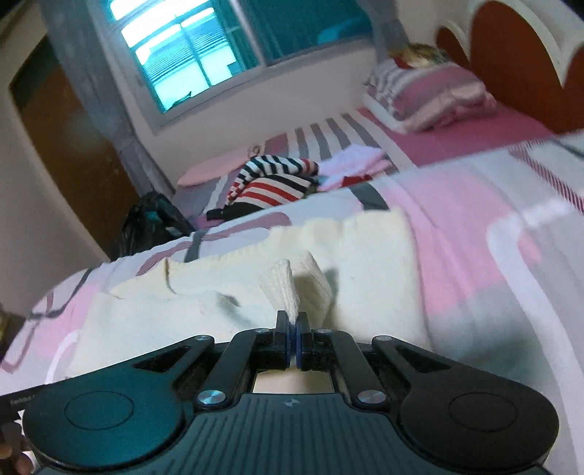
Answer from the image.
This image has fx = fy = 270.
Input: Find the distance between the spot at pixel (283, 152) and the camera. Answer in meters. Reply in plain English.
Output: I'd estimate 1.37 m.
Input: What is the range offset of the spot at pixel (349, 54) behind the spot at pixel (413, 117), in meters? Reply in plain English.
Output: By about 0.38 m.
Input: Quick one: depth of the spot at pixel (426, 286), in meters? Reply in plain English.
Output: I'd say 0.19 m.
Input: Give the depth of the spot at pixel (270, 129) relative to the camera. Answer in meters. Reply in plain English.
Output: 1.66 m, roughly.
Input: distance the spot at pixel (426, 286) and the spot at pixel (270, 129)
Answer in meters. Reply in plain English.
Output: I'd say 1.71 m.
